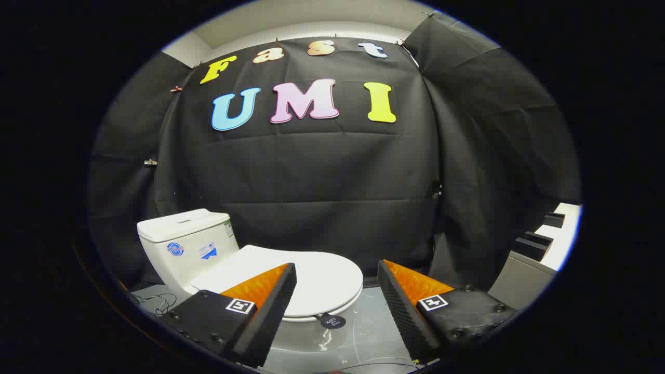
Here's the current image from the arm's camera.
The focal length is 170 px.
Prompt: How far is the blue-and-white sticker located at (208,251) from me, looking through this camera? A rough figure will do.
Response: Approximately 342mm.

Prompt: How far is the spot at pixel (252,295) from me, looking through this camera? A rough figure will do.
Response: Approximately 79mm.

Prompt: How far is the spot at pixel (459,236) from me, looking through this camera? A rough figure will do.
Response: Approximately 702mm.

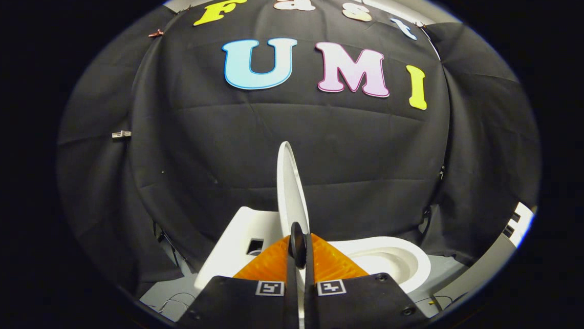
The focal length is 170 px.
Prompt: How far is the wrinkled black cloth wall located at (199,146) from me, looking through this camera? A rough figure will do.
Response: Approximately 632mm.

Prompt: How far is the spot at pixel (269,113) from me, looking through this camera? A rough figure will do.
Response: Approximately 638mm.

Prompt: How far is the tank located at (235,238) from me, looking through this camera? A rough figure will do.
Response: Approximately 342mm.

